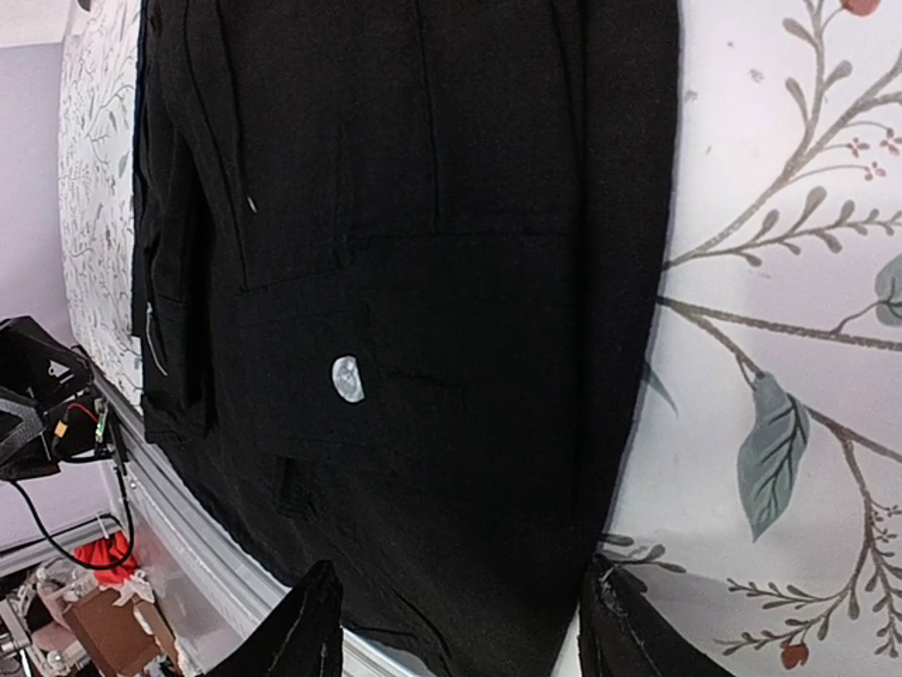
The way the pale button must go, vertically in the frame, to land at the cloth at 402,233 is up.
Looking at the pale button, you'd find the gripper off to the right in this shot.
To avoid the cloth at 402,233, the gripper should sidestep right.
